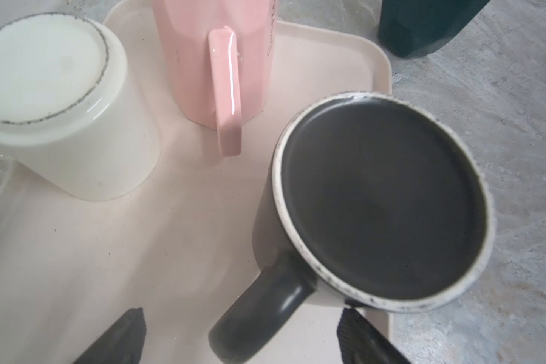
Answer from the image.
(1) Which way does the handle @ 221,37 have to go in the picture to reach the mug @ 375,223? Up or down?
Solution: down
(2) So if the tray @ 60,260 were to go to where the handle @ 221,37 is, what's that move in the camera's left/right, up/down and forward/back?
Solution: right 109 mm, up 121 mm, back 34 mm
(3) hey, quick one: if someone slid the mug over to the handle, would it be getting closer to the camera or farther from it?
Solution: farther
